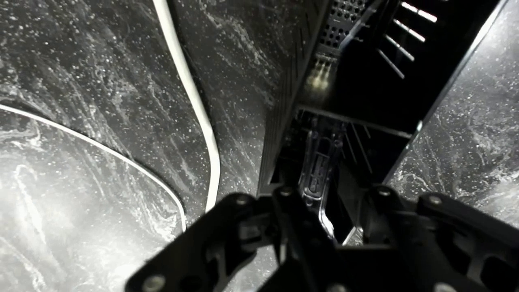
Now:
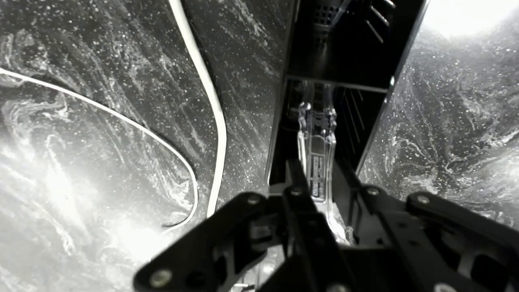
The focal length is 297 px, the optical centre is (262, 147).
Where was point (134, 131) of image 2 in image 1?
[116, 162]
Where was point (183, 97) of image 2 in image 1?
[173, 126]
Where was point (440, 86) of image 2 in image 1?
[451, 120]
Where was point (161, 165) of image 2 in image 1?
[146, 198]
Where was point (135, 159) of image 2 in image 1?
[117, 192]
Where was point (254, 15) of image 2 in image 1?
[255, 42]
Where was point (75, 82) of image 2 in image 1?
[50, 109]
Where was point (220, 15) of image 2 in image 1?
[218, 41]
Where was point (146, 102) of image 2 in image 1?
[131, 131]
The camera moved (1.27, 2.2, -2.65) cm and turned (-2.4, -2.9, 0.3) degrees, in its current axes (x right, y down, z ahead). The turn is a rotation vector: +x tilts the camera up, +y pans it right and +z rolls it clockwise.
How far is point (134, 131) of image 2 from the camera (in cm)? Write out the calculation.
Same point in image 1: (116, 162)
Lens distortion: small
Without the rotation = (116, 162) rotated by (2.4, 2.9, -0.3) degrees = (134, 150)
Shift in y = 150 - 131 = 19 px
Pixels from centre = 150 - 147 = 3 px
Depth = (focal length * move down - pixels from centre * move ahead) / shift = (297 * 2.2 - 3 * (-2.65)) / 19 = (653.4 - (-7.95)) / 19 = 661.35 / 19 = 34.8 cm
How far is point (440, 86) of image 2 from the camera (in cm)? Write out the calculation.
Same point in image 1: (451, 120)
Lens distortion: small
Without the rotation = (451, 120) rotated by (2.4, 2.9, -0.3) degrees = (474, 105)
Shift in x = 474 - 440 = 34 px
Pixels from centre = 474 - 262 = 212 px
Depth = (focal length * move right - pixels from centre * move ahead) / shift = (297 * 1.27 - 212 * (-2.65)) / 34 = (377.19 - (-561.8)) / 34 = 938.99 / 34 = 27.6 cm
